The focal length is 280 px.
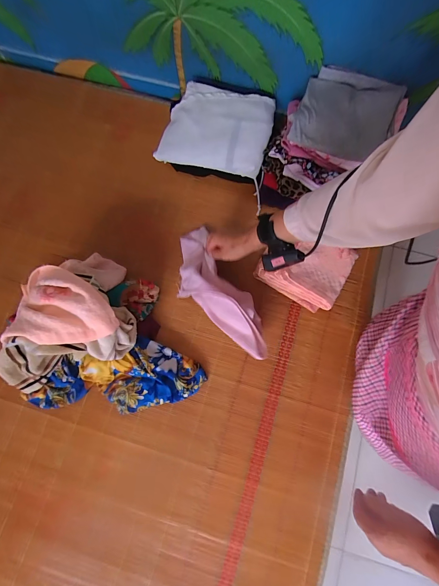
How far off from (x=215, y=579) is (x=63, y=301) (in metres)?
0.601

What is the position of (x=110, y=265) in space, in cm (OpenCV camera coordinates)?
(-23.8, -6.1, 61.8)

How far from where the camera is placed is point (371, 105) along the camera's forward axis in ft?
1.839

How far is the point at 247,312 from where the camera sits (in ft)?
1.887

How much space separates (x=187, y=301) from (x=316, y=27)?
58.7cm

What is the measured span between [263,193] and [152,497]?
30.25 inches

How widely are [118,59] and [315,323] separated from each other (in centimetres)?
79.8

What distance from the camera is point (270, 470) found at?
579mm

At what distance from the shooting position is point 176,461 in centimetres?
58.6

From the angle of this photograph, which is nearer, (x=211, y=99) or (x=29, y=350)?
(x=29, y=350)

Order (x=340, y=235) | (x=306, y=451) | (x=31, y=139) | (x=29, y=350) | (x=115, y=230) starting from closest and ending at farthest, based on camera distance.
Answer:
(x=340, y=235)
(x=29, y=350)
(x=306, y=451)
(x=115, y=230)
(x=31, y=139)

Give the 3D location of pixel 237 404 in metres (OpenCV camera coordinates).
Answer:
(0.040, 0.239, 0.608)

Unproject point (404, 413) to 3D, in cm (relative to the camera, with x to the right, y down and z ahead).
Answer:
(26.2, 17.0, 39.9)

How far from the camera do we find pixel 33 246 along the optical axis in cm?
69.5

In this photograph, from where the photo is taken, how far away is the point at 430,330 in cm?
24.2

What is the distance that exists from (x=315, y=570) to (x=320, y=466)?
0.185 m

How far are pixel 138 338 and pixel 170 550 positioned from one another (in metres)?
0.420

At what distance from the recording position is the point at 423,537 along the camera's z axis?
1.187ft

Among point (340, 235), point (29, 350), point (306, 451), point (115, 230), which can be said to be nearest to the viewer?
point (340, 235)

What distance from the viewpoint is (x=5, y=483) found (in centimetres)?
59.2

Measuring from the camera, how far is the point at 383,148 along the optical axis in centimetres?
31.0

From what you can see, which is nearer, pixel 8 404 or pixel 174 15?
pixel 174 15
